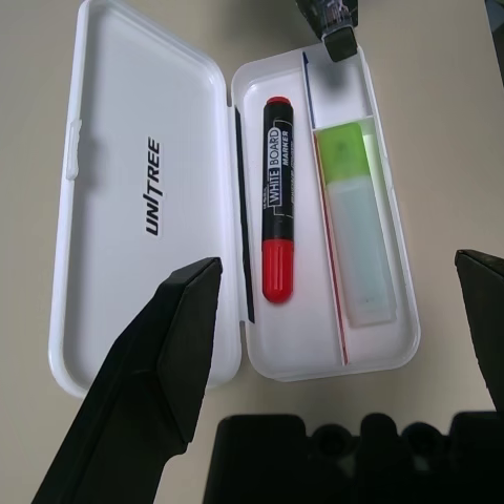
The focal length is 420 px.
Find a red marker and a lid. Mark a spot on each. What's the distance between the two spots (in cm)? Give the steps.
Red marker: pixel (278, 112), depth ≈ 24.6 cm
Lid: pixel (150, 189), depth ≈ 20.5 cm
Offset in the image plane ≈ 8.0 cm
Depth offset = 24.6 − 20.5 = 4.1 cm
Total distance = √(offset in the image plane² + depth offset²) = √(8.0² + 4.1²) = 9.0 cm
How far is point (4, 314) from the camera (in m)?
0.259
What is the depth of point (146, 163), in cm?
20.8
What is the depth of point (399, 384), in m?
0.200
